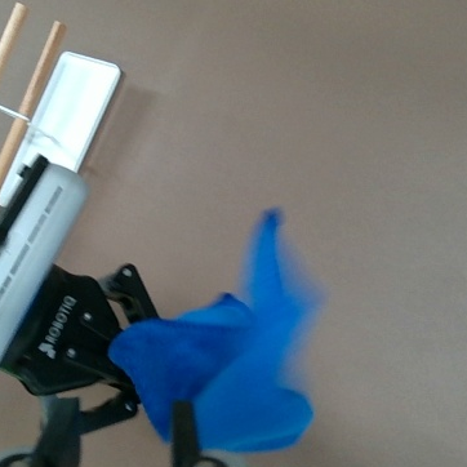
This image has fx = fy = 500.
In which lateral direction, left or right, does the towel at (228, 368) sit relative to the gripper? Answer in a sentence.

That's right.

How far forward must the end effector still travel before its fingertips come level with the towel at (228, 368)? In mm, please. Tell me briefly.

Something like 38 mm.

